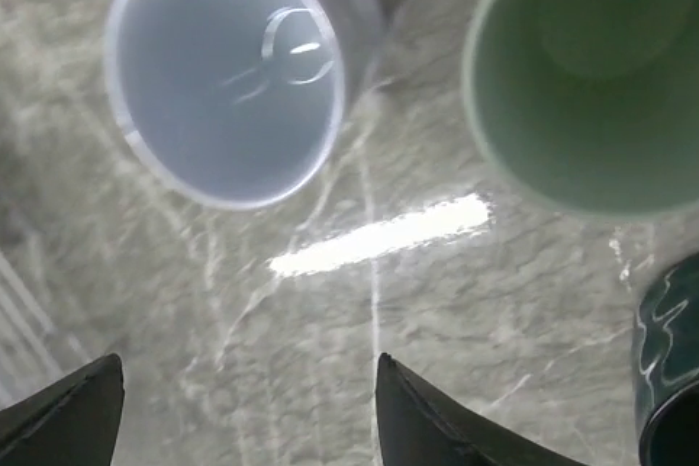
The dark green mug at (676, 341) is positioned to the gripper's right.
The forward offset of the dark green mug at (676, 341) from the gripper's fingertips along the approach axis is 4.0 cm.
